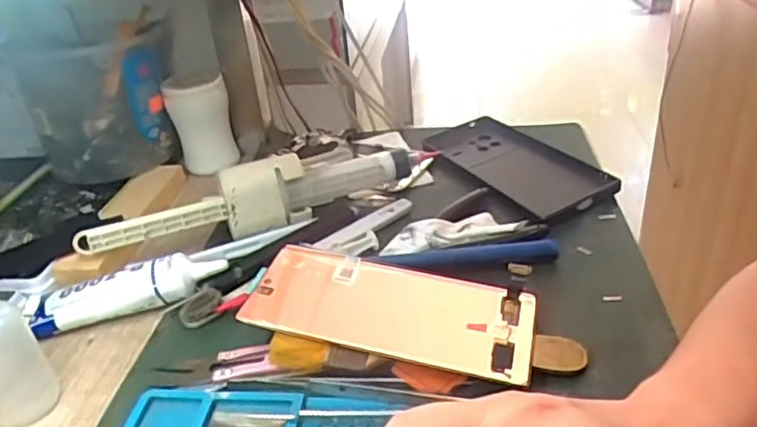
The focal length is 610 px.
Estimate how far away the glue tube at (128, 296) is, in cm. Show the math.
Edges: (28, 316), (228, 263)
Real span ≈ 13.2 cm
Apparent span = √((228 − 28)² + (316 − 263)²) = 207 px
Distance = focal length × real span / apparent span = 610 × 13.2 / 207 = 38.9 cm
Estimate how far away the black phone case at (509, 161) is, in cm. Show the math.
Edges: (423, 141), (620, 188)
Real span ≈ 16.7 cm
Apparent span = √((620 − 423)² + (188 − 141)²) = 203 px
Distance = focal length × real span / apparent span = 610 × 16.7 / 203 = 50.2 cm
